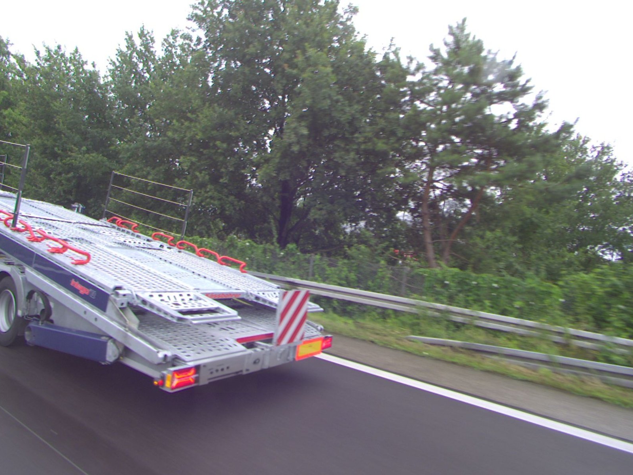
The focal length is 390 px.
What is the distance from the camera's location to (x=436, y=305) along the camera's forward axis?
8616 mm

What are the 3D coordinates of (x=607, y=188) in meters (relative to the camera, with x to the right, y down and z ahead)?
(14.74, -2.37, 20.40)

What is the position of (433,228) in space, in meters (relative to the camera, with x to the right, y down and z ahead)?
(4.32, -0.33, 14.66)

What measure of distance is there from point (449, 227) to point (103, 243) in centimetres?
1220

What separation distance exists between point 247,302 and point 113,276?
119cm

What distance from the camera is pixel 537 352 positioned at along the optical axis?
282 inches

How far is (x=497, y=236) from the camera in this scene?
1631 centimetres

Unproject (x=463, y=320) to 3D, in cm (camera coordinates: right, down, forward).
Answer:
(322, 175, 864)

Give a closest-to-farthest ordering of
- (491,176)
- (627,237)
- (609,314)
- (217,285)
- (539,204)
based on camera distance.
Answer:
(217,285) < (609,314) < (491,176) < (539,204) < (627,237)

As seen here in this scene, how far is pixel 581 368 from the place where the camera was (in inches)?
259

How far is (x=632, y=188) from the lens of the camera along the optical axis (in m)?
24.5

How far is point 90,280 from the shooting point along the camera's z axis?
3.45 m

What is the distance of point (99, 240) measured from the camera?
522 centimetres

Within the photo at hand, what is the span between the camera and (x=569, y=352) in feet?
24.8

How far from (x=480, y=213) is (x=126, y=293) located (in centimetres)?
1219

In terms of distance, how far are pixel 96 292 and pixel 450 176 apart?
10.4m

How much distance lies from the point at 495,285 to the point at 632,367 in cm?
272

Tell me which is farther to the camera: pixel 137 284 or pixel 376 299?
pixel 376 299

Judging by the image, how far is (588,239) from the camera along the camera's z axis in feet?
75.0

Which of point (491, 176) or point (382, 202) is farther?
point (382, 202)

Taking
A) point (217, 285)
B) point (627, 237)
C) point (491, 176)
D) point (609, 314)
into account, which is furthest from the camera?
point (627, 237)

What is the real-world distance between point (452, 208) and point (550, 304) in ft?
19.5
